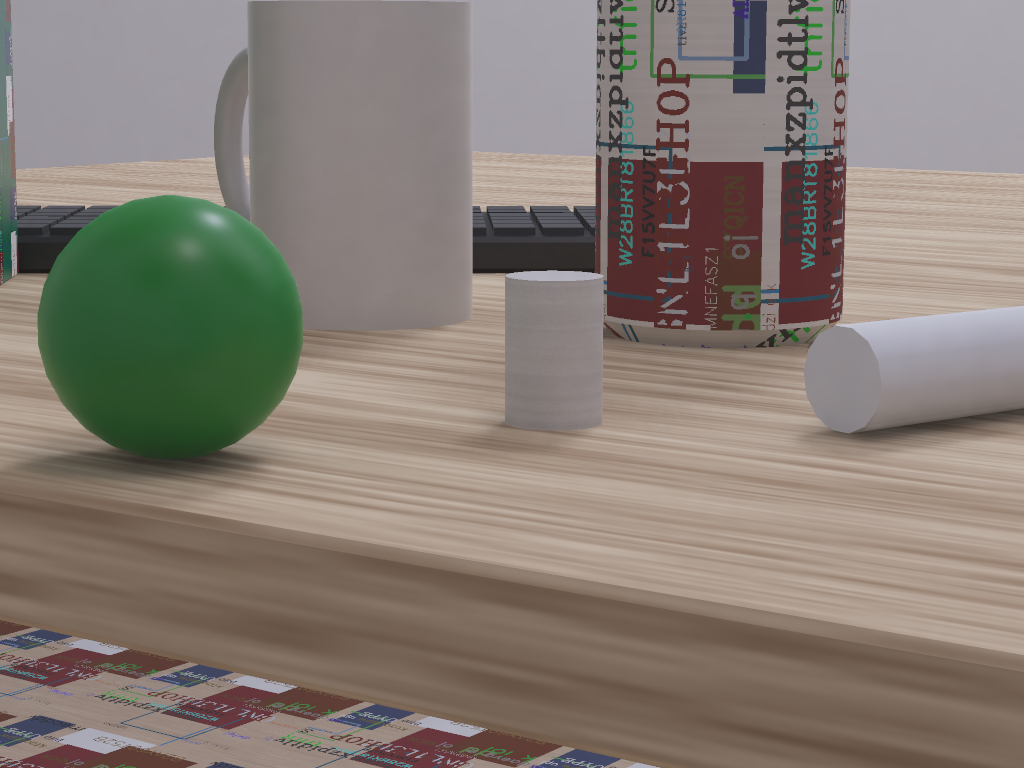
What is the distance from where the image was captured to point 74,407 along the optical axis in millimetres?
475

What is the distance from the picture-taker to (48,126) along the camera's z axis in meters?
4.060

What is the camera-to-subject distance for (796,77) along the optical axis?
2.141 ft

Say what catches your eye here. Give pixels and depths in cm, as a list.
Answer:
- cylinder [553,350]: 52.4 cm

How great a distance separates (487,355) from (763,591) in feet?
0.923

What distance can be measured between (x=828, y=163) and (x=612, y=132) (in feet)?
0.211

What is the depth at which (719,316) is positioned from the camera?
0.658 meters

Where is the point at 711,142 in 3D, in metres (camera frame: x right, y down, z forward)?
(0.057, -0.070, 0.651)

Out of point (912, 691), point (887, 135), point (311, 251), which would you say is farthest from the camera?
point (887, 135)

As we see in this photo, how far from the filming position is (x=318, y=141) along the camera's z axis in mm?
695

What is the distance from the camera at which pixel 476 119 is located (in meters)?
3.848

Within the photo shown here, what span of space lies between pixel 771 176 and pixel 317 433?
0.192 m

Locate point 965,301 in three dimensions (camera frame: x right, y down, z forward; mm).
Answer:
(157, -29, 785)

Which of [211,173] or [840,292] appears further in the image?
[211,173]

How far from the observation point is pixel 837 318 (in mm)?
681

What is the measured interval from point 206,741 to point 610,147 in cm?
277.1

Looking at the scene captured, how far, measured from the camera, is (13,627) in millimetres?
3970

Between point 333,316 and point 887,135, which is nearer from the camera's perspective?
point 333,316
